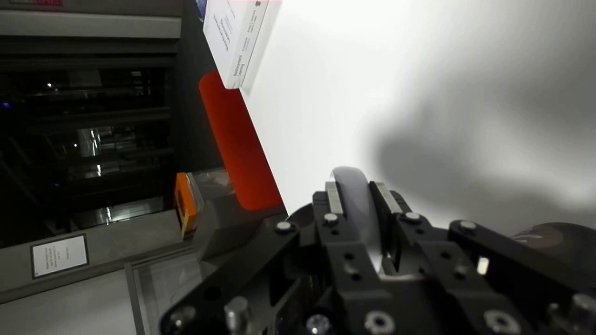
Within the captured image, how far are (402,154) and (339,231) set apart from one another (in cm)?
26.5

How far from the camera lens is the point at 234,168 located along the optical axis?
2.705ft

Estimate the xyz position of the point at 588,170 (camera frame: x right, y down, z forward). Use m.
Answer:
(0.203, 0.003, 0.219)

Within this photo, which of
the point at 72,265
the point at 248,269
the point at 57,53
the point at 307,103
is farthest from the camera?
the point at 57,53

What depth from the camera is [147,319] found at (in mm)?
2285

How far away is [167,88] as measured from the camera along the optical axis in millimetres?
5098

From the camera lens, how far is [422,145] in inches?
13.07

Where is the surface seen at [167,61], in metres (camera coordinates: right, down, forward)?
(-1.705, -1.428, 4.316)

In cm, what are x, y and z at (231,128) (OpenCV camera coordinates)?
(-16.7, -10.5, 85.7)

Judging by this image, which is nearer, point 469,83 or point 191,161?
point 469,83

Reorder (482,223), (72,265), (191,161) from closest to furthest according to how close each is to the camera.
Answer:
(482,223) → (72,265) → (191,161)

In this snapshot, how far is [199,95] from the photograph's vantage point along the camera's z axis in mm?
3579

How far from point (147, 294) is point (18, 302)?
0.78 metres

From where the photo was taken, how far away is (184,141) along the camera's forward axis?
4675mm

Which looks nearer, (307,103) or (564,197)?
(564,197)

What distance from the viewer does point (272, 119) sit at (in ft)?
2.04

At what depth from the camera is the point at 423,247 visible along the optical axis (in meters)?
0.10

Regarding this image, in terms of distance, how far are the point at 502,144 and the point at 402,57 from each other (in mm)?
132

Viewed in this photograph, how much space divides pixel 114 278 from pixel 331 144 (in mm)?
2485

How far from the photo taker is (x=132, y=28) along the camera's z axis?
362.7 centimetres

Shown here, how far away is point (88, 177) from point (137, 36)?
9.642ft

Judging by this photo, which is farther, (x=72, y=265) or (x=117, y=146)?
(x=117, y=146)

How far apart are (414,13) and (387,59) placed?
0.05 metres
